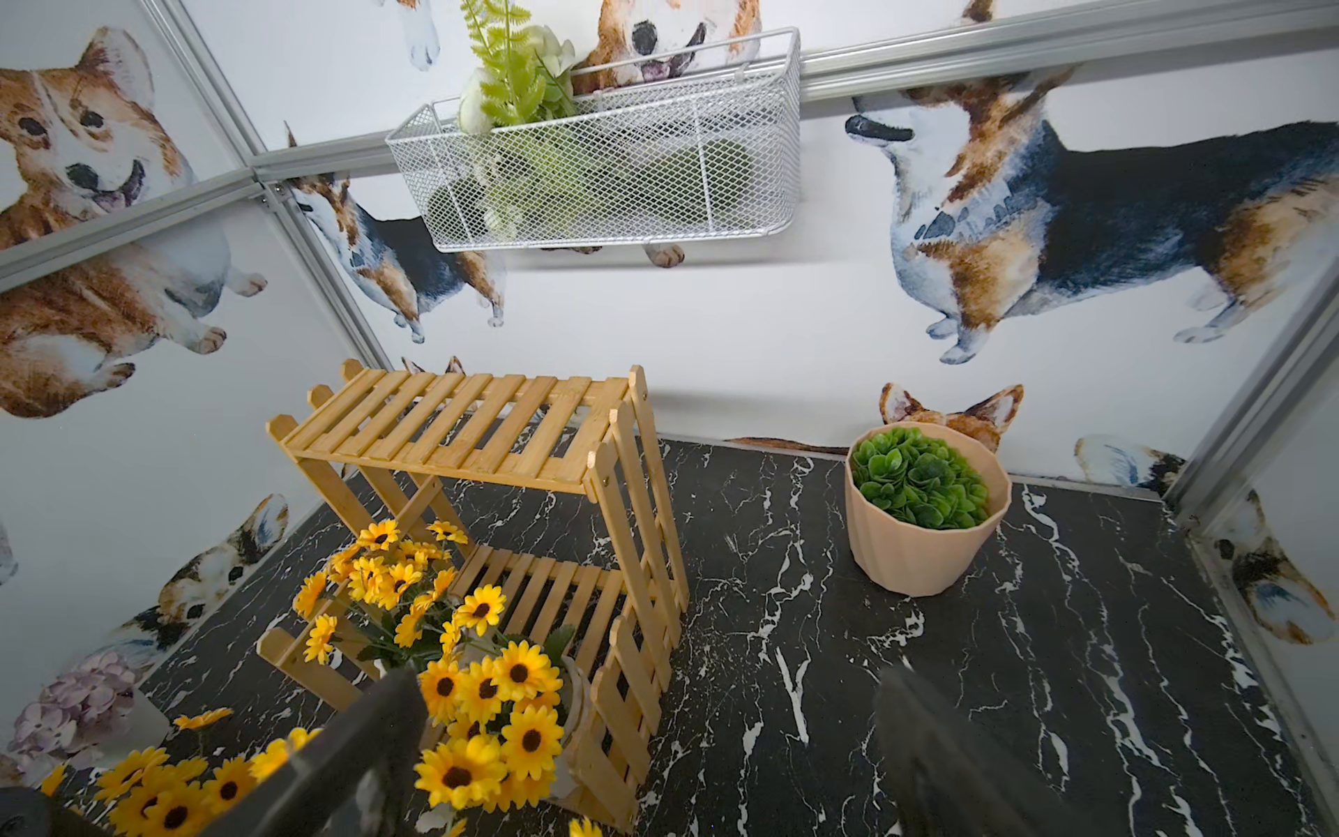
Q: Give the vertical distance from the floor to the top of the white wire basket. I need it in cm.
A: 43.3 centimeters
